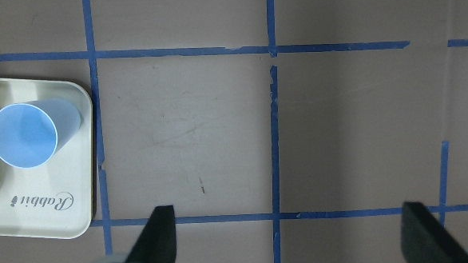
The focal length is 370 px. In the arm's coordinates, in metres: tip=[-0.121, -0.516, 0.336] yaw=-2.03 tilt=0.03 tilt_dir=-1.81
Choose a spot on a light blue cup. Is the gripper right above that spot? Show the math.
Light blue cup: at (36, 129)
Going straight down, the gripper lands at: (260, 94)
Offset right in the picture ~ -0.298 m
Offset up in the picture ~ -0.037 m
Picture right, in the arm's axes = (cos(yaw), sin(yaw)) = (cos(-2.03), sin(-2.03)) = (-0.443, -0.896)
Picture up, in the arm's axes = (-sin(yaw), cos(yaw)) = (0.896, -0.443)
Move = offset right * picture right + offset up * picture up = -0.298 * (-0.443, -0.896) + (-0.037) * (0.896, -0.443) = (0.099, 0.283) m
New position = tip + move = (-0.121, -0.516) + (0.099, 0.283) = (-0.022, -0.233) m
Length of the move = sqrt(0.099**2 + 0.283**2) = 0.300 m
Lined up (within 0.02 m)? 0.300 >= 0.02, so no
